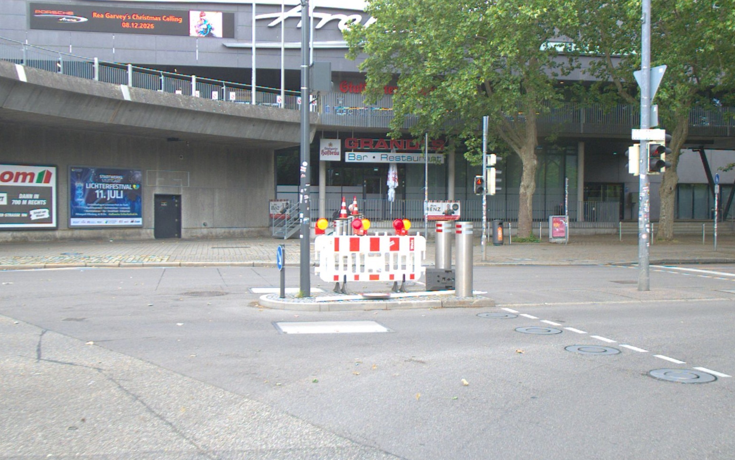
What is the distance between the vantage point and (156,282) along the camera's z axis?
1796 centimetres

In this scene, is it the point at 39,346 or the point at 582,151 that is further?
the point at 582,151

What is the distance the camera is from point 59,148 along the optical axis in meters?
34.3

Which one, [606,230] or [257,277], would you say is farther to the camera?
[606,230]

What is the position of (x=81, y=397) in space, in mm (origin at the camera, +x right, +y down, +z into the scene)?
(-2447, 1367, 6537)

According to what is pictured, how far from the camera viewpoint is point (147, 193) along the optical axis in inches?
1474

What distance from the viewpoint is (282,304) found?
12818 millimetres

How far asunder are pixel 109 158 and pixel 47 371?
3013 cm

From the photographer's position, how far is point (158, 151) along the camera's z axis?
124 ft

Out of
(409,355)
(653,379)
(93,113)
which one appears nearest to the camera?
(653,379)

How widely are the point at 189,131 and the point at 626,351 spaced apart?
28403 millimetres

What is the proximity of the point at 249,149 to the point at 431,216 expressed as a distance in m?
10.6

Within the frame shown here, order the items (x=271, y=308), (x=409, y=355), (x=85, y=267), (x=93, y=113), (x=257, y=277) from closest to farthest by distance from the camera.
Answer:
1. (x=409, y=355)
2. (x=271, y=308)
3. (x=257, y=277)
4. (x=85, y=267)
5. (x=93, y=113)

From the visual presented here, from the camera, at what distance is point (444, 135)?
142ft

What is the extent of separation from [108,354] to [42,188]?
2768 centimetres

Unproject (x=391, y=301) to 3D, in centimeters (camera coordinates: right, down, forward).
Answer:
(41, 116, 1309)

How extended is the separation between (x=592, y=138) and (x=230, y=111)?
21968mm

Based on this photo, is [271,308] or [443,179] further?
[443,179]

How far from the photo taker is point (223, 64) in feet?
158

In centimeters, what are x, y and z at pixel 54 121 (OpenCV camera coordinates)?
(-1275, -420, 3102)

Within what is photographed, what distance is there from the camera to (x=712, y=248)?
31052 mm

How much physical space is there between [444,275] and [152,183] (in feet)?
85.6

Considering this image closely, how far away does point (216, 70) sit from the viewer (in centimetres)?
5559
